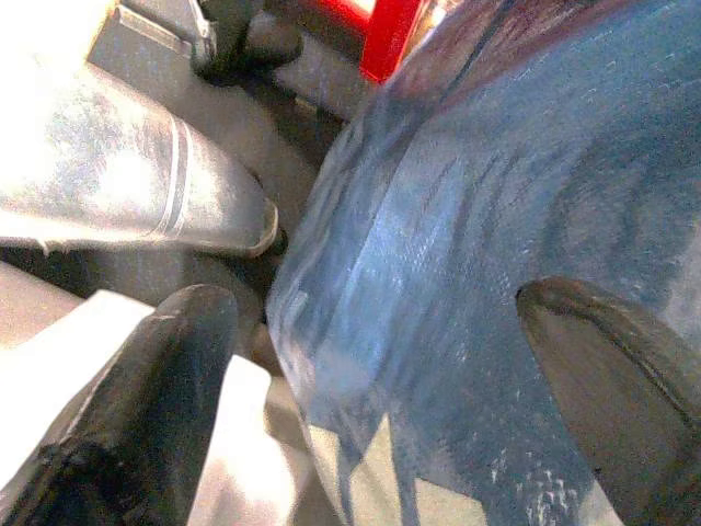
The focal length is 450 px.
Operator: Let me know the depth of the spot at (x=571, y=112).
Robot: 0.168 m
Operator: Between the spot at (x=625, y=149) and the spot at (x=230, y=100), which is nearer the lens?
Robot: The spot at (x=625, y=149)
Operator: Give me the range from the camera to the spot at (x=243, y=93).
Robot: 0.677 m
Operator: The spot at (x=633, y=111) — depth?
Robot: 0.146 m
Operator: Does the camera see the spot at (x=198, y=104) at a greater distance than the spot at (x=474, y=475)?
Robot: Yep
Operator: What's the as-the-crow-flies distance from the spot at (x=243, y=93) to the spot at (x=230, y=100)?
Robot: 0.023 m
